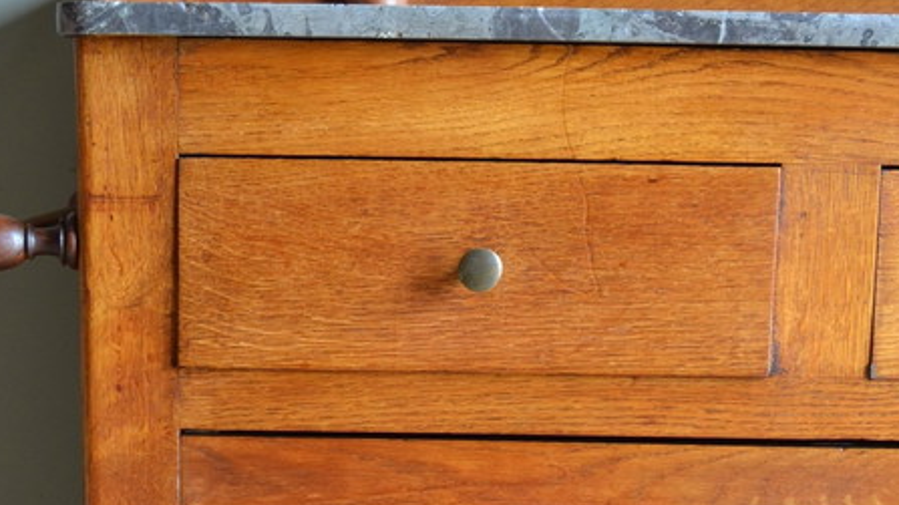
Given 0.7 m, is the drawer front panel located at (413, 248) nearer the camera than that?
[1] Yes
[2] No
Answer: [2]
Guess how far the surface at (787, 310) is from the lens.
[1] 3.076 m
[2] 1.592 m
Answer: [2]
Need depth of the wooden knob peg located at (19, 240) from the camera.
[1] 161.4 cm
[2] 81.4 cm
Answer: [1]
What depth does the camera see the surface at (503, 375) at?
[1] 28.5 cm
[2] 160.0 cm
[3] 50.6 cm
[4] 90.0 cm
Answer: [2]
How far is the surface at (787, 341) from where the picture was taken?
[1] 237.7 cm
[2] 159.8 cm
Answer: [2]
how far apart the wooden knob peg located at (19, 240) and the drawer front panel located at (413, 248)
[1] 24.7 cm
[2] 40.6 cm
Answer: [1]
